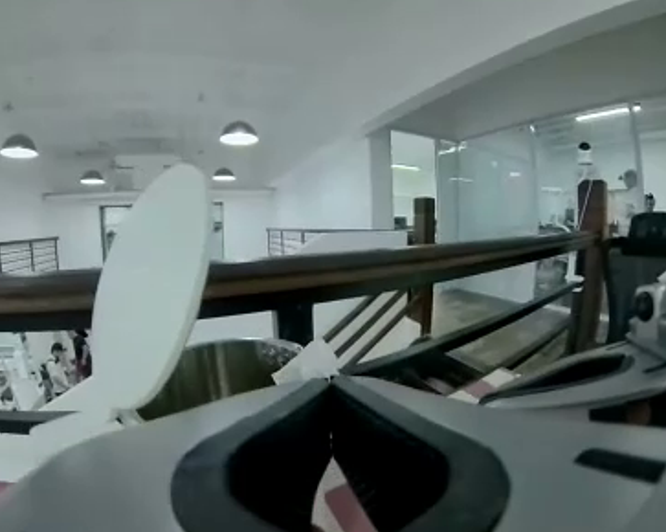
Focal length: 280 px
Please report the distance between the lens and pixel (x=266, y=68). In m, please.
About 3.31m
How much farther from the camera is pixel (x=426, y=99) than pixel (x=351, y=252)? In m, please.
About 1.69m
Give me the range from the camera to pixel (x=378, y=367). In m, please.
About 0.53m
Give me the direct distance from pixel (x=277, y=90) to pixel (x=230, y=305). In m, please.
About 4.61m
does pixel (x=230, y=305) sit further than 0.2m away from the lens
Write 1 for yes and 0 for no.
1
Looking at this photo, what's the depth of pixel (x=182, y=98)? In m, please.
About 3.63m
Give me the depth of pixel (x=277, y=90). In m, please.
About 3.90m
